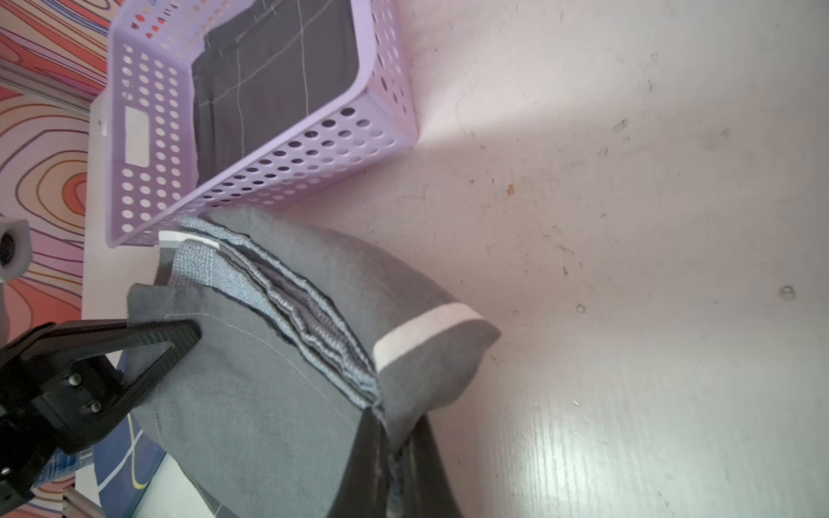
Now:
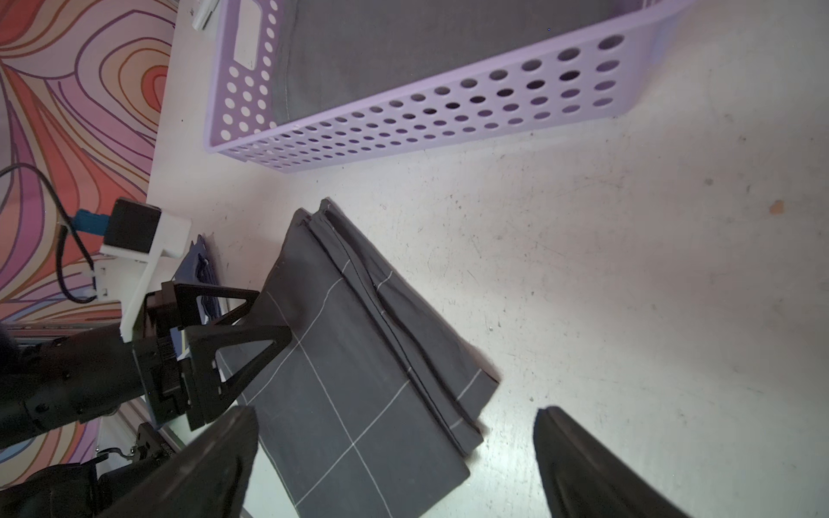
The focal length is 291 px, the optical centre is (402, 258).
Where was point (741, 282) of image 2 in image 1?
[504, 248]
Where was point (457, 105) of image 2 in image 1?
[287, 167]
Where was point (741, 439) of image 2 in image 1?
[527, 363]
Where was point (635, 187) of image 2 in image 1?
[433, 196]
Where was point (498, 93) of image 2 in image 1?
[308, 154]
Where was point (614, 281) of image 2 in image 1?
[434, 269]
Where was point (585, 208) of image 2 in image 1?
[407, 219]
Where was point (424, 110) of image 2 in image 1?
[265, 176]
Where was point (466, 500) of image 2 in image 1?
hidden
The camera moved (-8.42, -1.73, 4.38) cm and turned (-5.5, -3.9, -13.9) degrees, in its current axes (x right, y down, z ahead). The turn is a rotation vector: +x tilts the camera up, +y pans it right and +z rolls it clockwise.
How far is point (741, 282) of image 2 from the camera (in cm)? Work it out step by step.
In image 1: (504, 248)
Lens distortion: small
Corrected for the turn = (504, 248) rotated by (5.5, 3.9, 13.9) degrees = (530, 248)
Disparity in x = 530 - 741 = -211 px
Pixels from centre = 530 - 402 = 128 px
Depth = (focal length × move right - pixels from centre × move ahead) / disparity = (291 × (-8.42) - 128 × 4.38) / (-211) = (-2450.22 - 560.64) / (-211) = -3010.86 / (-211) = 14.3 cm
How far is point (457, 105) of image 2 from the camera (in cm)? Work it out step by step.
In image 1: (287, 167)
Lens distortion: small, but non-square pixels can throw off triangulation
Depth by eye ≈ 17.1 cm
